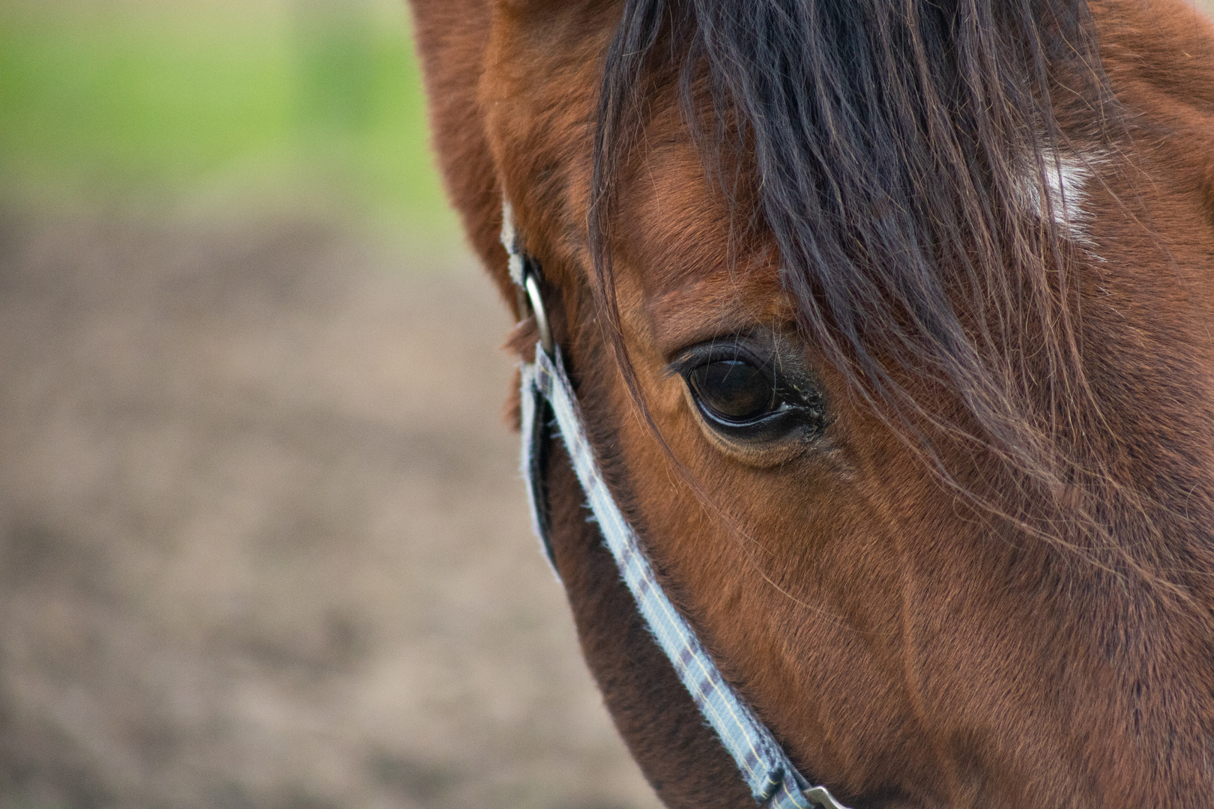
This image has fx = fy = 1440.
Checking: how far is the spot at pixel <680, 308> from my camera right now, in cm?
around 52.1 cm
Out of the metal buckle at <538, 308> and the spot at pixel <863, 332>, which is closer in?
the spot at pixel <863, 332>
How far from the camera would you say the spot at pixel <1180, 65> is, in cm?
around 55.1 cm
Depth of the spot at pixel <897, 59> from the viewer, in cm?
around 51.0 cm
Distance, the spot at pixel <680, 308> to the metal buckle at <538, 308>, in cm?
around 12.3 cm
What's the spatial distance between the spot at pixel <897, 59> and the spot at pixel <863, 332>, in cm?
around 9.9 cm
